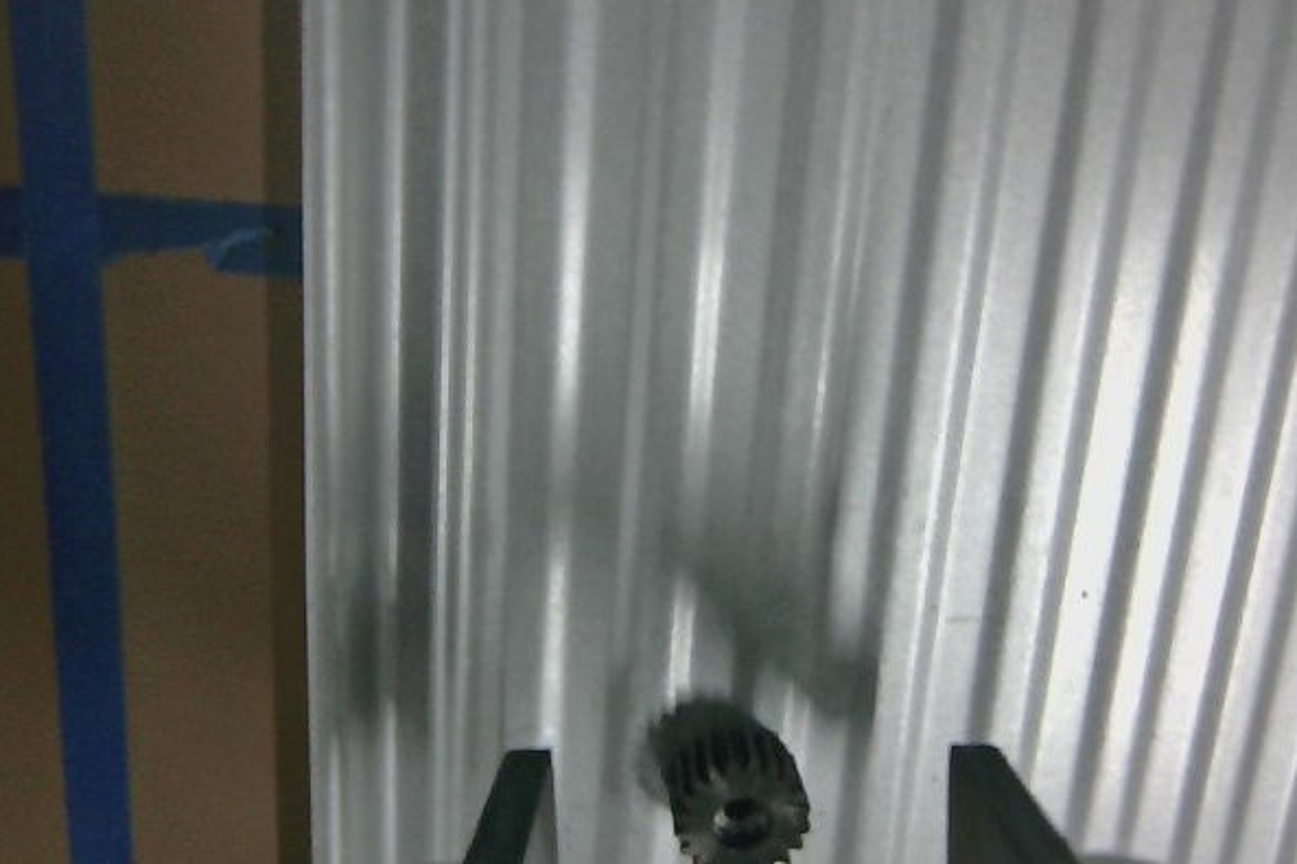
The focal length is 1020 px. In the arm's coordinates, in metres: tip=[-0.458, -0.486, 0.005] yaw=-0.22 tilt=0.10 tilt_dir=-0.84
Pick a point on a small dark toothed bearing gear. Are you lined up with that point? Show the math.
Small dark toothed bearing gear: pixel (740, 803)
Spot straight below the gripper: (748, 797)
Gap right in the image ≈ -0.002 m
Gap up in the image ≈ 0.000 m
Image right, in the arm's axes = (cos(yaw), sin(yaw)) = (cos(-0.22), sin(-0.22)) = (0.976, -0.218)
Image up, in the arm's axes = (-sin(yaw), cos(yaw)) = (0.218, 0.976)
Move = gap right × image right + gap up × image up = -0.002 × (0.976, -0.218) + 0.000 × (0.218, 0.976) = (-0.002, 0.000) m
New position = tip + move = (-0.458, -0.486) + (-0.002, 0.000) = (-0.460, -0.486) m
Length of the move = √((-0.002)² + 0.000²) = 0.002 m
Lined up (within 0.02 m)? 0.002 < 0.02, so yes
